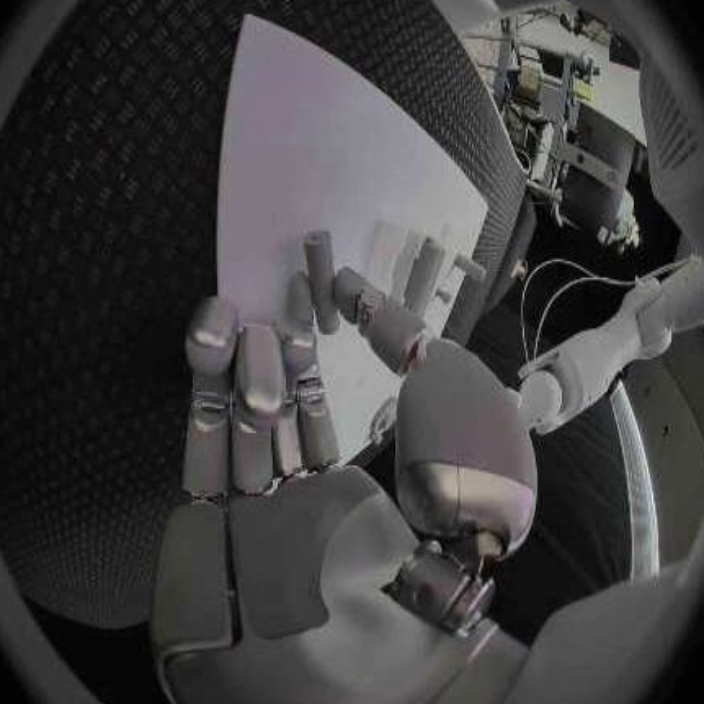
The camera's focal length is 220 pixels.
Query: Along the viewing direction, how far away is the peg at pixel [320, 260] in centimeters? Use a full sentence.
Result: The camera is separated from the peg at pixel [320, 260] by 10.9cm.
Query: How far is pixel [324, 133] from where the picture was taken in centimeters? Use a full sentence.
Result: The camera's distance to pixel [324, 133] comes out to 8.8cm.
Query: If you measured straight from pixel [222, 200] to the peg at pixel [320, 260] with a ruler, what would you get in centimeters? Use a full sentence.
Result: The actual distance between pixel [222, 200] and the peg at pixel [320, 260] is close to 5.4cm.
